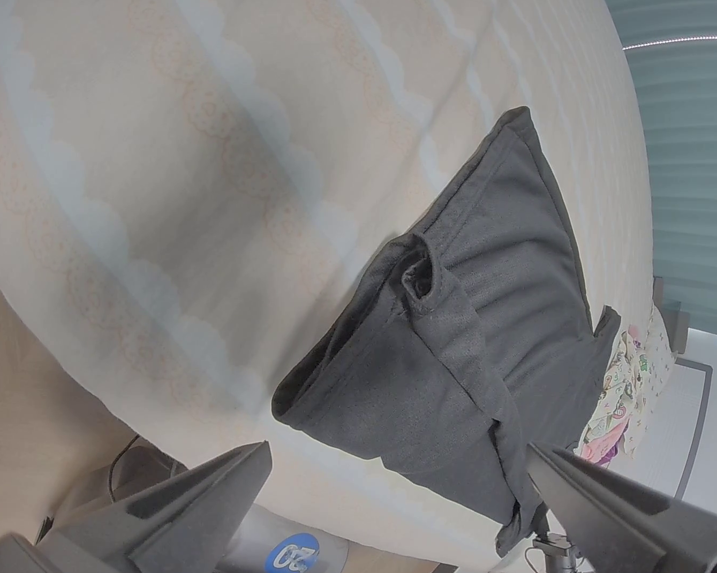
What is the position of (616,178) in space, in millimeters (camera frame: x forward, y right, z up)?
(376, 472, 221)

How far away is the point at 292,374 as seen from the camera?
123 mm

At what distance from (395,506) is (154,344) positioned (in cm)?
19.5

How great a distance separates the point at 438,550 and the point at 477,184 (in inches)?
14.93

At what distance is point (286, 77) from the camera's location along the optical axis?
10.8cm

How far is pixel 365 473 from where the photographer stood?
0.504 feet

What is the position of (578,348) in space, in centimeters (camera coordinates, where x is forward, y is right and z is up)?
(31.1, 30.6, -8.1)

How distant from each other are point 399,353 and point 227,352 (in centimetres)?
8.7

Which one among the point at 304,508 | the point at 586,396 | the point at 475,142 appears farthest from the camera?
the point at 586,396

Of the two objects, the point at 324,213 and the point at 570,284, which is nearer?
the point at 324,213

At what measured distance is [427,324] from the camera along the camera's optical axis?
15.5cm

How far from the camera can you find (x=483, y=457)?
0.691 ft

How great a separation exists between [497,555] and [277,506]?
53.0cm

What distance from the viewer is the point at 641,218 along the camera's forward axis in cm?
59.4

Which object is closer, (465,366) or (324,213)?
(324,213)

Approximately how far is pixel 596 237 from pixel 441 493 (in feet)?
1.313

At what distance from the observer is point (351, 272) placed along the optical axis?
0.444 feet

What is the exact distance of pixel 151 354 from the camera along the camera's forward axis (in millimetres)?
98

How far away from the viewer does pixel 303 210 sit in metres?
0.121

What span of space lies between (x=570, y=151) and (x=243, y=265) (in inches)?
13.86

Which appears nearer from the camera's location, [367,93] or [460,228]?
[367,93]

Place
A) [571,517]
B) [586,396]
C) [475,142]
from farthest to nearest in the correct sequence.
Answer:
1. [586,396]
2. [475,142]
3. [571,517]

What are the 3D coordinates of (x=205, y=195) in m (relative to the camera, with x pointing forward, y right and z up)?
(0.101, -0.059, 0.036)
